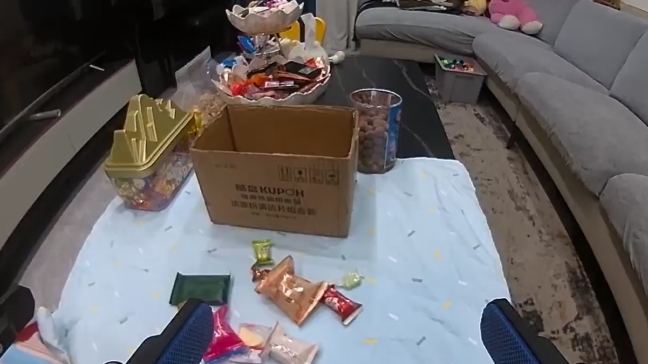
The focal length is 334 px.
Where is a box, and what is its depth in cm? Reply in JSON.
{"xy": [280, 171], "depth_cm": 43.4}
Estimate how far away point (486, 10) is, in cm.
212.7
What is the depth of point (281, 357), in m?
0.35
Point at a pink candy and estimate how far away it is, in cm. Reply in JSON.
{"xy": [223, 338], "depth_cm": 35.7}
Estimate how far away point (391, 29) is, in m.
1.83
